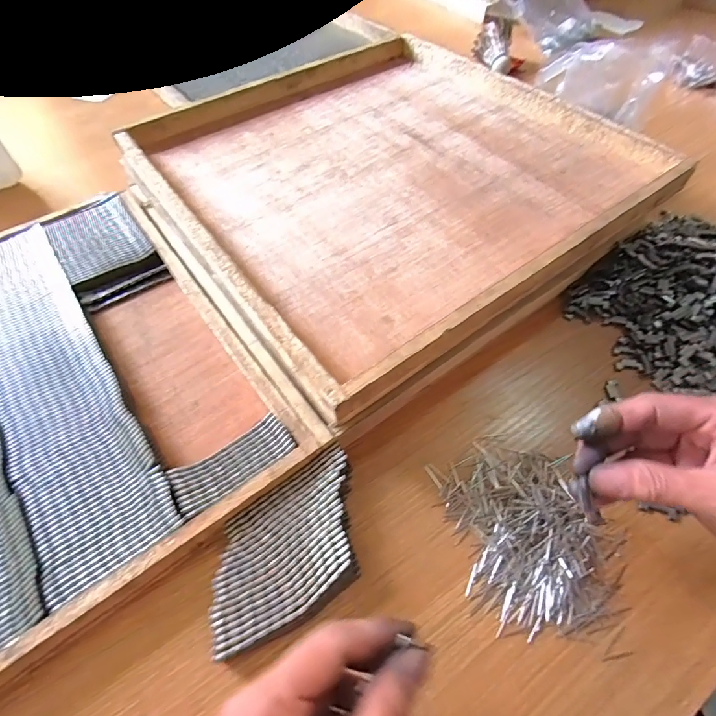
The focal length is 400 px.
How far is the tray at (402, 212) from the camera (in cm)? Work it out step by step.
Endpoints: (295, 386), (666, 147)
Physical size ≈ 42.6 cm
Apparent size = √((666 − 295)² + (386 − 147)²) = 441 px
Depth = focal length × physical size ÷ apparent size = 400 × 42.6 ÷ 441 = 38.6 cm
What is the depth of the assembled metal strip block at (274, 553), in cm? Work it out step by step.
Endpoints: (340, 447), (216, 661)
Physical size ≈ 15.7 cm
Apparent size = √((340 − 216)² + (661 − 447)²) = 247 px
Depth = focal length × physical size ÷ apparent size = 400 × 15.7 ÷ 247 = 25.4 cm
